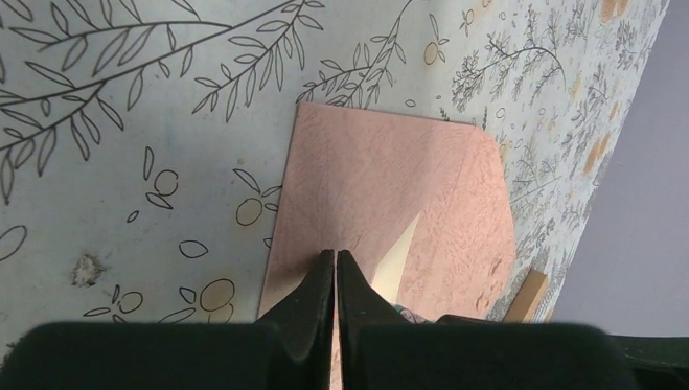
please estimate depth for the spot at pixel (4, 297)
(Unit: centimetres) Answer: 8.0cm.
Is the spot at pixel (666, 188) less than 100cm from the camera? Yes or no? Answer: Yes.
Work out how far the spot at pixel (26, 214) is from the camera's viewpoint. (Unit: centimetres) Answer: 7.9cm.
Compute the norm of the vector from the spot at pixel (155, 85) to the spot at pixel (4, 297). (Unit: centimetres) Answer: 4.8cm.
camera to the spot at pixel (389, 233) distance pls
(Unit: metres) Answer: 0.177m.
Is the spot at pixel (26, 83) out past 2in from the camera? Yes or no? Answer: Yes.
